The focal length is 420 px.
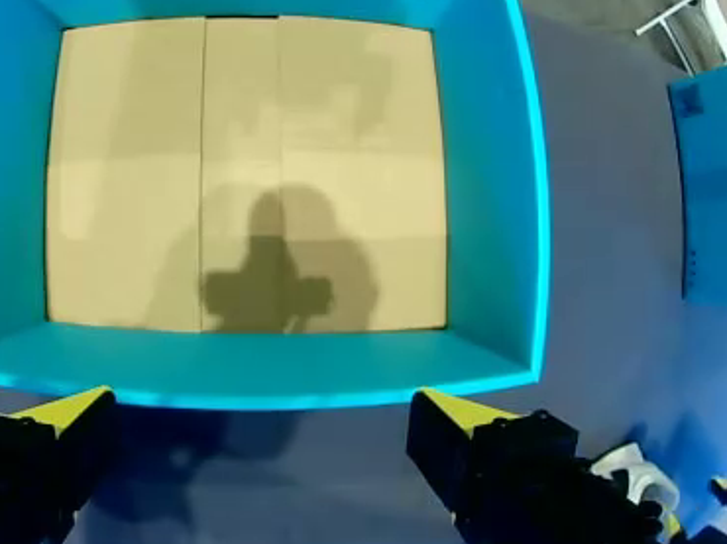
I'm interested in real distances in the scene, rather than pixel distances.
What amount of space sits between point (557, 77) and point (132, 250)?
466 millimetres

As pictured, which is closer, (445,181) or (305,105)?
(305,105)

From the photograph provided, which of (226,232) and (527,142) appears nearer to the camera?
(527,142)

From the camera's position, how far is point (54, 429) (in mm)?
66

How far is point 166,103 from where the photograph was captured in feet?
0.98

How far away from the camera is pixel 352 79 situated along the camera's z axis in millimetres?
334

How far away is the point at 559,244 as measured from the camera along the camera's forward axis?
0.40 meters

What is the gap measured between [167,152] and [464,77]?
252 millimetres

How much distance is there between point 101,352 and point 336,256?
199mm

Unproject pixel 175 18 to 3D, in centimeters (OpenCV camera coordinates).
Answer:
(-15.6, -22.6, 29.0)

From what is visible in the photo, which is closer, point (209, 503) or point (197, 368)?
point (197, 368)

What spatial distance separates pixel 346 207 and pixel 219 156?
0.373 feet

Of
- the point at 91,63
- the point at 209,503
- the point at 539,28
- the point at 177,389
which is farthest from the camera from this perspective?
the point at 539,28

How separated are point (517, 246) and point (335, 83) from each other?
7.99 inches

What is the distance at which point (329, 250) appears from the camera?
1.119ft

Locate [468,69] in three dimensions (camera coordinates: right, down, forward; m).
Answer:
(0.091, -0.155, 0.296)

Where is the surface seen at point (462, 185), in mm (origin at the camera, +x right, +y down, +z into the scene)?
(83, -69, 331)

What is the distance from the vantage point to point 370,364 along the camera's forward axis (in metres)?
0.27

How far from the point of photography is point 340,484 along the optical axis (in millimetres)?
369

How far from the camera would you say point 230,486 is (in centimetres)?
34.4

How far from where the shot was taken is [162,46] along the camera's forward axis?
0.29 metres

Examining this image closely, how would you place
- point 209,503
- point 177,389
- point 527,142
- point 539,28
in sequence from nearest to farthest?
point 177,389, point 527,142, point 209,503, point 539,28

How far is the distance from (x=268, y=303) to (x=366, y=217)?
0.11 meters
